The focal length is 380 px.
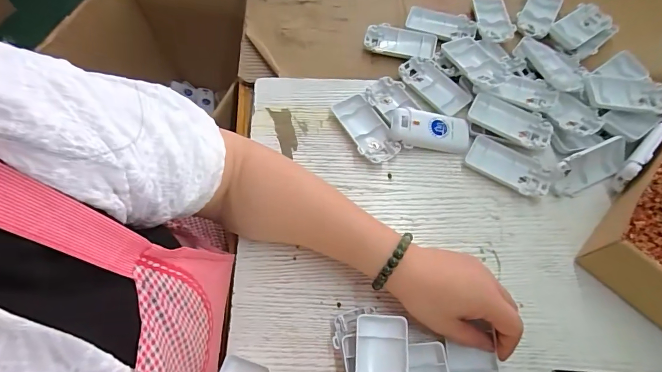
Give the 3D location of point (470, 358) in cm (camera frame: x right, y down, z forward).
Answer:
(12.9, 16.0, 35.0)

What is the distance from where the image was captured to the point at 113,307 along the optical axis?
0.22m

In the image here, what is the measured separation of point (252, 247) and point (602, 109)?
431 mm

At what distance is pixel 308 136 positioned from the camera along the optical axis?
0.46 m

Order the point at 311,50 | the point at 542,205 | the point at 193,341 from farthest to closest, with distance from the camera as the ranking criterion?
the point at 311,50 > the point at 542,205 > the point at 193,341

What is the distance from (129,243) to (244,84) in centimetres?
31.9

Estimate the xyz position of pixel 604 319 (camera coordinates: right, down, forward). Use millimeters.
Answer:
(273, 133, 375)

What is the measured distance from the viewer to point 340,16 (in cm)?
54.5

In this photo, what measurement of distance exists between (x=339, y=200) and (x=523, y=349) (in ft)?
0.75

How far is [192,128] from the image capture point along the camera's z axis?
0.975ft

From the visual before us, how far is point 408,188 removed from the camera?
0.43 m

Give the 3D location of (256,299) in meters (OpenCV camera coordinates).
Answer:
(-0.075, 0.114, 0.378)

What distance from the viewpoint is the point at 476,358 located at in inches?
13.74

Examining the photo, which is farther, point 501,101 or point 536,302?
point 501,101

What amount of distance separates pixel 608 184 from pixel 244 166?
0.41 metres

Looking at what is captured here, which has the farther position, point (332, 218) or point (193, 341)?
point (332, 218)

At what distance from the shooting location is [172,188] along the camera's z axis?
27.8cm

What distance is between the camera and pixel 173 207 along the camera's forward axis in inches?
11.32

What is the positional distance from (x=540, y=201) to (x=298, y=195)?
10.79 inches

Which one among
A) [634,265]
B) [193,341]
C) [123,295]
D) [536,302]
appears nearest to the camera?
[123,295]

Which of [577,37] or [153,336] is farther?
[577,37]

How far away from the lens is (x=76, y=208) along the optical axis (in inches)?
7.85

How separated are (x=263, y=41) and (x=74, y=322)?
0.43 meters
